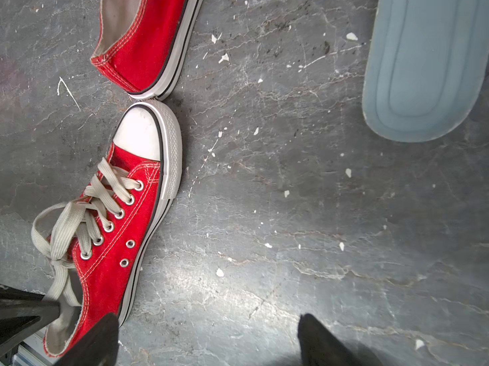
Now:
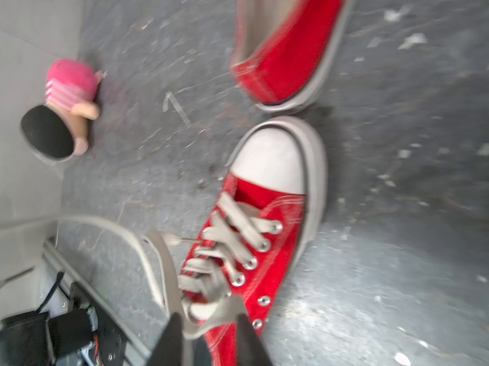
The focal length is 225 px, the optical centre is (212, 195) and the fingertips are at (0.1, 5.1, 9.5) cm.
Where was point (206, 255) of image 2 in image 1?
[83, 208]
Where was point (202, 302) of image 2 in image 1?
[77, 244]
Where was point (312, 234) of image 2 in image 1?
[170, 195]
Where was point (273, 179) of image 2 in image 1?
[139, 147]
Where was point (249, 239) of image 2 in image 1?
[118, 194]
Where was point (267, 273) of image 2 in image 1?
[132, 221]
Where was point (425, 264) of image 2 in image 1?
[230, 207]
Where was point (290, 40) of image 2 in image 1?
[135, 43]
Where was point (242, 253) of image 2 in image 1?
[112, 206]
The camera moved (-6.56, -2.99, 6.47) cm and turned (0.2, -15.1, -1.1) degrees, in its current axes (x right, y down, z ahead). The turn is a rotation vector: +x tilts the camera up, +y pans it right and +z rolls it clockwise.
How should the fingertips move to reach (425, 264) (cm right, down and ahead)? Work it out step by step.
In image 1: (230, 207)
Lens distortion: small
Corrected for the turn = (230, 207) rotated by (-0.2, 15.1, 1.1) degrees = (292, 209)
Parallax in x = 292 - 425 = -133 px
Pixels from centre = 292 - 212 = 80 px
Depth = (focal length * move right - pixels from centre * move ahead) / parallax = (225 * (-6.56) - 80 * 6.47) / (-133) = (-1476 - 517.6) / (-133) = -1993.6 / (-133) = 15.0 cm
Right of the camera ≈ 14.3 cm
Down from the camera ≈ 4.4 cm
Offset = (right, down, depth) - fingertips = (14.3, 4.4, 15.0) - (0.1, 5.1, 9.5) = (14.2, -0.7, 5.5) cm
Between the fingers? no
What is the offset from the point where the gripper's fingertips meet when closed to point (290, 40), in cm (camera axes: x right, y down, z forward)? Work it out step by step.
In image 1: (135, 43)
Lens distortion: small
Corrected for the turn = (135, 43) rotated by (-0.2, 15.1, 1.1) degrees = (200, 51)
Parallax in x = 200 - 290 = -90 px
Pixels from centre = 200 - 212 = -12 px
Depth = (focal length * move right - pixels from centre * move ahead) / parallax = (225 * (-6.56) - (-12) * 6.47) / (-90) = (-1476 - (-77.64)) / (-90) = -1398.36 / (-90) = 15.5 cm
Right of the camera ≈ 5.4 cm
Down from the camera ≈ -9.9 cm
Offset = (right, down, depth) - fingertips = (5.4, -9.9, 15.5) - (0.1, 5.1, 9.5) = (5.3, -15.0, 6.0) cm
Between the fingers? no
